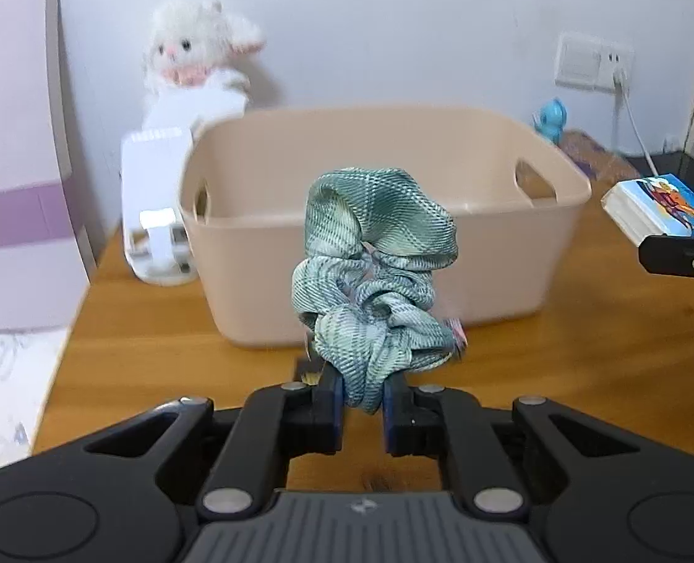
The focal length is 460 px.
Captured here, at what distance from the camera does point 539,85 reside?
27.17 inches

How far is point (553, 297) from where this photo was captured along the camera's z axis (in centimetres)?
39.2

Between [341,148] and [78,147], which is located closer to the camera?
[341,148]

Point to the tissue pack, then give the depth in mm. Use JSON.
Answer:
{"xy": [660, 209], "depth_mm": 200}

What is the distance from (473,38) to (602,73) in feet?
0.879

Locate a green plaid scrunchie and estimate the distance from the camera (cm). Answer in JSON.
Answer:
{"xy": [373, 274], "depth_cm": 16.0}

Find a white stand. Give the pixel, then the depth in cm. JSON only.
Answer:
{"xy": [156, 212], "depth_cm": 37.1}

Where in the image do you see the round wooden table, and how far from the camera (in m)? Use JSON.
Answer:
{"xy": [642, 366], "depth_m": 0.321}

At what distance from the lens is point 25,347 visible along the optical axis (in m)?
0.649

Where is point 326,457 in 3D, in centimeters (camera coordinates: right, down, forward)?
(-1.3, 11.0, 27.5)

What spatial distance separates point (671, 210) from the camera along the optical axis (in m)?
0.199

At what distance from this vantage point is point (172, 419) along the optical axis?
0.091m

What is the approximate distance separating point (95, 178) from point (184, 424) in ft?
2.409

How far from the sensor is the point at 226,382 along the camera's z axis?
320 mm

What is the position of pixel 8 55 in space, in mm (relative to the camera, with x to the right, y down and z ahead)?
(-487, -310, 465)

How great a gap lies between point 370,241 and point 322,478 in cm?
17.0

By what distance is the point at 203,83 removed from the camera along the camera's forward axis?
20.08 inches

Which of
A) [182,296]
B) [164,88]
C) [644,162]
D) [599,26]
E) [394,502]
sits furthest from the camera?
[644,162]

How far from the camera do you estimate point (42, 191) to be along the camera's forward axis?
0.563m

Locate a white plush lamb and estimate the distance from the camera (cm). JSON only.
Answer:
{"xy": [200, 57], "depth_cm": 49.6}

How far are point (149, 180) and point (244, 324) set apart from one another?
0.162 meters

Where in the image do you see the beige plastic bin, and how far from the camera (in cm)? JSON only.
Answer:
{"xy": [487, 249], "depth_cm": 29.4}

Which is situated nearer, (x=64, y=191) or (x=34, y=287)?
(x=64, y=191)
